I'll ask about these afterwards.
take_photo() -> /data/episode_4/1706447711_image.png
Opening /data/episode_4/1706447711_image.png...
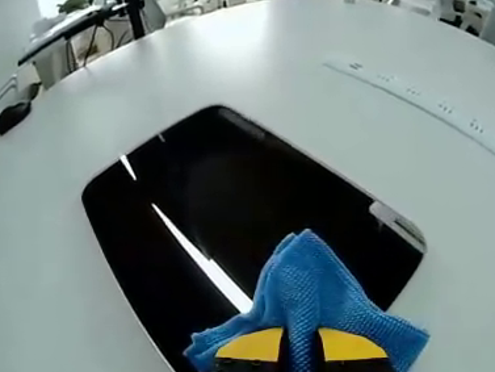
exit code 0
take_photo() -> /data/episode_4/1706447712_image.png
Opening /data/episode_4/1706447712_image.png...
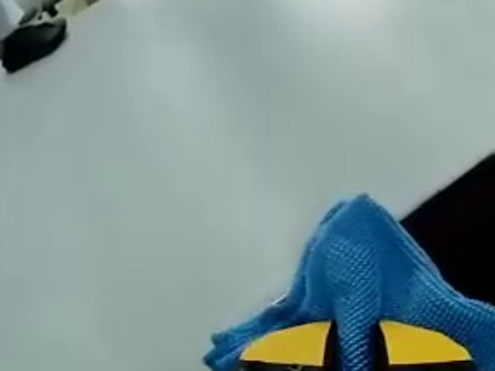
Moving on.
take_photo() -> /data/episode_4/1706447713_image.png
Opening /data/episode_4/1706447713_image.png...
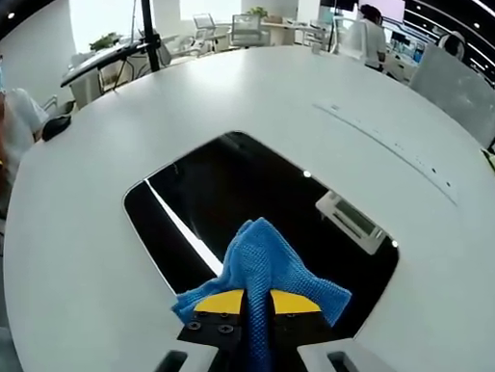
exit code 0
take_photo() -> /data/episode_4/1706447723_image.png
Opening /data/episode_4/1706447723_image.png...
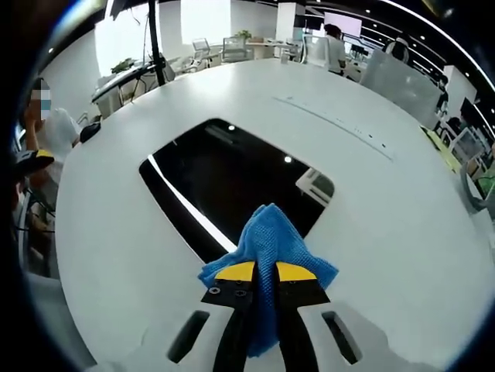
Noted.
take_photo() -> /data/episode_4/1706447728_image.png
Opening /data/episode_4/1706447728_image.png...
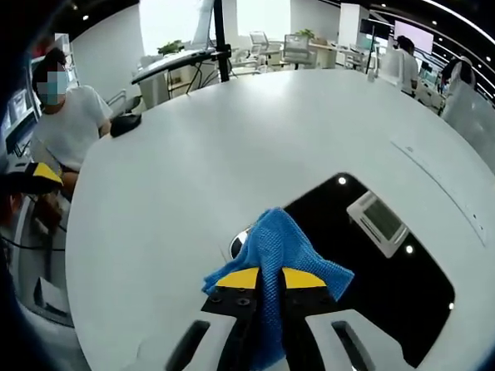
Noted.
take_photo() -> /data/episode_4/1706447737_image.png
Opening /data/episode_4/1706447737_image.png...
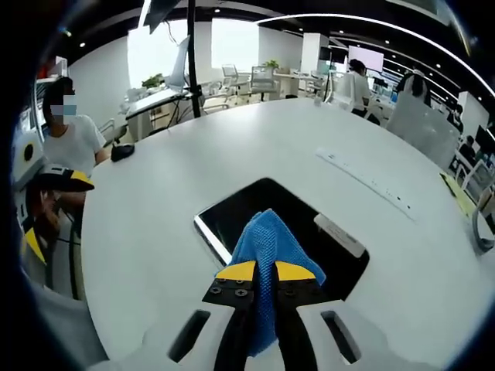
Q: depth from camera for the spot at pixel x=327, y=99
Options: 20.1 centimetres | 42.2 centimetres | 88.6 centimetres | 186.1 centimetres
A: 186.1 centimetres
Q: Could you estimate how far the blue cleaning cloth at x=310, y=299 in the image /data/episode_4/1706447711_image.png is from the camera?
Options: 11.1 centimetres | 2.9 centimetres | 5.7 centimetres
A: 11.1 centimetres
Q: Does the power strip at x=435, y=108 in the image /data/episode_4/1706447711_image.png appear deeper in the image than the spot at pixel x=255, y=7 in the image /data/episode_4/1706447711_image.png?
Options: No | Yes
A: No
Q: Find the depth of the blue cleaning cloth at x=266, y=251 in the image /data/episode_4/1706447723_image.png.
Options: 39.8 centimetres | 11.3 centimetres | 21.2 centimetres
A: 11.3 centimetres
